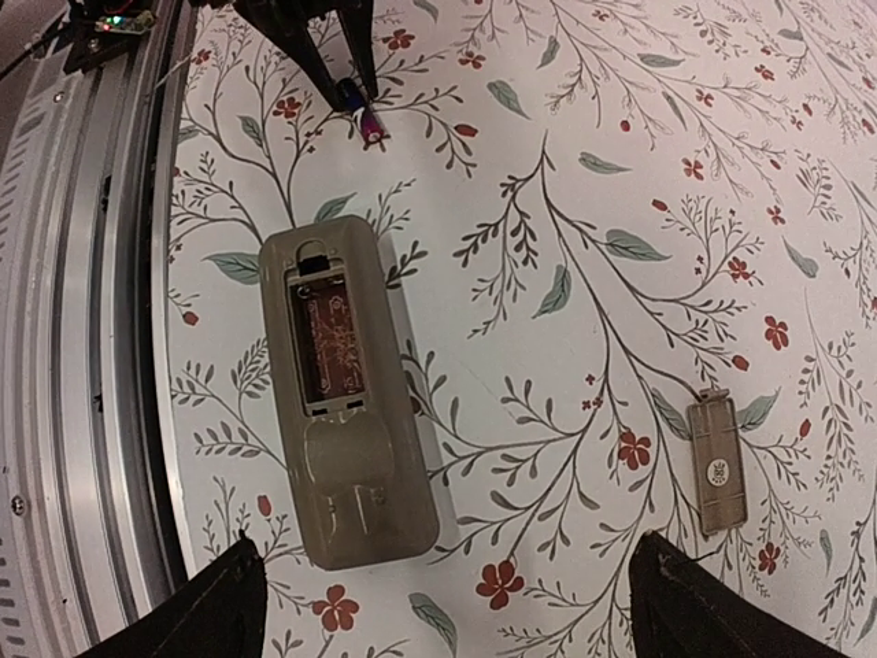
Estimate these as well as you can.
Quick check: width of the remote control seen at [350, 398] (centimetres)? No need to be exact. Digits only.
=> 5
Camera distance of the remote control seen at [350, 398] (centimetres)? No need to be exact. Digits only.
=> 16
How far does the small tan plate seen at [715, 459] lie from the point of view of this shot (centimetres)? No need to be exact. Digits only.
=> 17
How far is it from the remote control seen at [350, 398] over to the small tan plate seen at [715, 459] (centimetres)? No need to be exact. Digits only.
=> 15
